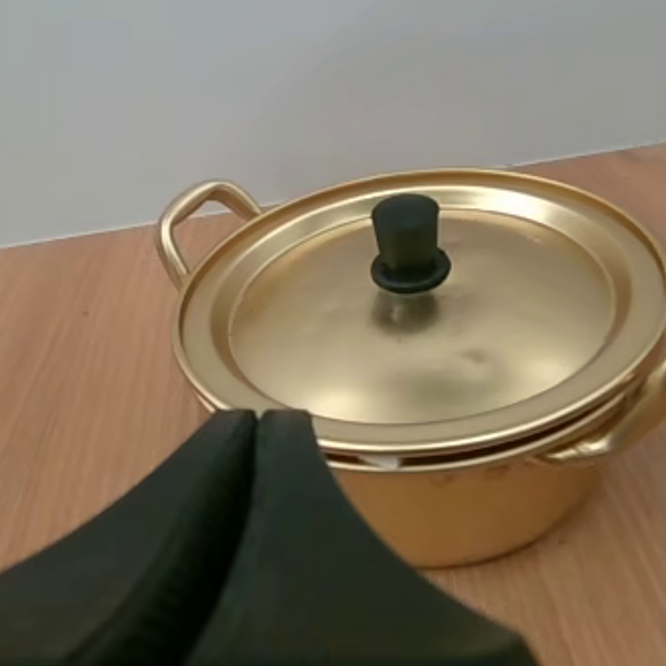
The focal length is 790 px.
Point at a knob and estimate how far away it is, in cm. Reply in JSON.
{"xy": [409, 243], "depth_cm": 24.7}
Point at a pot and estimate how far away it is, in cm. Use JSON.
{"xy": [474, 501], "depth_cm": 21.9}
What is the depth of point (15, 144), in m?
0.47
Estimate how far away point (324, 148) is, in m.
0.49
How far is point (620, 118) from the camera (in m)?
0.49
